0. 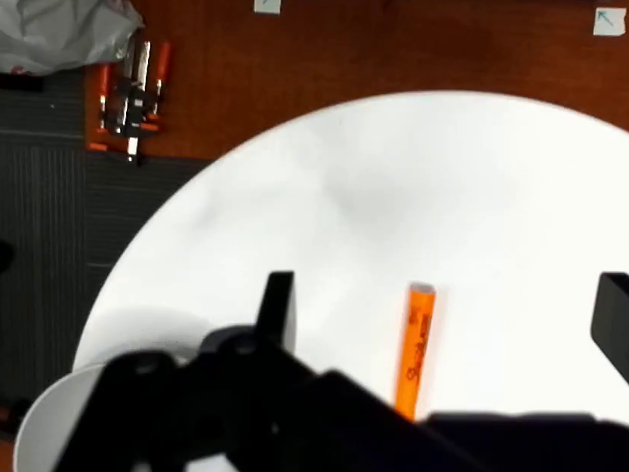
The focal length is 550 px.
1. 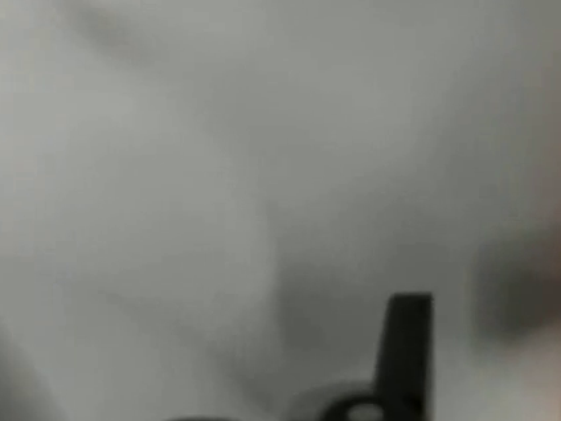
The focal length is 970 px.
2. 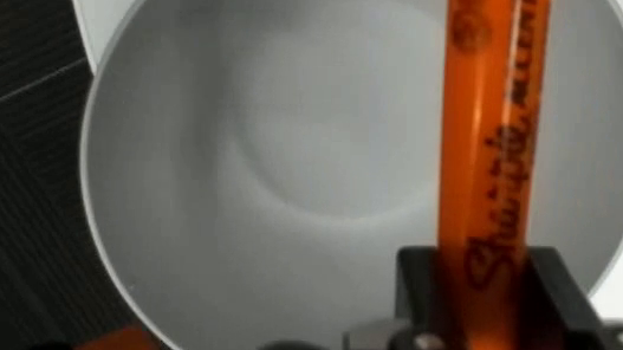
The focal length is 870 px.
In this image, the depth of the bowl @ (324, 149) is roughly 31.5 cm.
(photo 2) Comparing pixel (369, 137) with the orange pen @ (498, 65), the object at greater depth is pixel (369, 137).
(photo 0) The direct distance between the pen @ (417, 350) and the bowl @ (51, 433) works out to 27.6 cm.
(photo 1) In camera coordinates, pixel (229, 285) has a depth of 18.2 cm.
